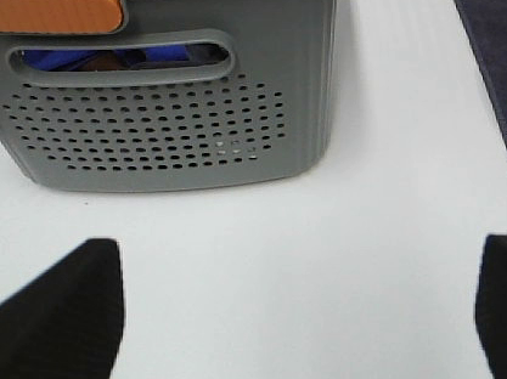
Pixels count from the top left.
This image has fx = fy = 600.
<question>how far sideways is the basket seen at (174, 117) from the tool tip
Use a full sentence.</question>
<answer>The TCP must translate sideways to align with the basket seen at (174, 117), by 2.9 inches left.</answer>
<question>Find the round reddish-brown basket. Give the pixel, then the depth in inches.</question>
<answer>I don't see any round reddish-brown basket in this image.</answer>
